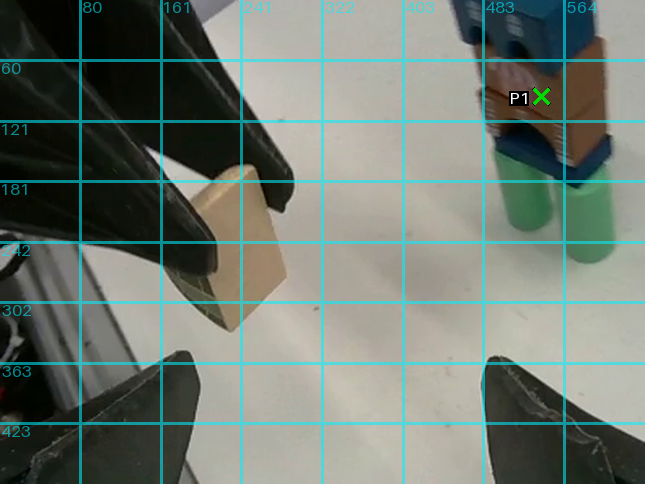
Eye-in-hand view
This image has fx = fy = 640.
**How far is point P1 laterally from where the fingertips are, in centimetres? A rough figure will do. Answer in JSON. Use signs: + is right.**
{"right_cm": 9}

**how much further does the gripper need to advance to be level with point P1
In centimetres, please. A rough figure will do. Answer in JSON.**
{"estimate_cm": 18}

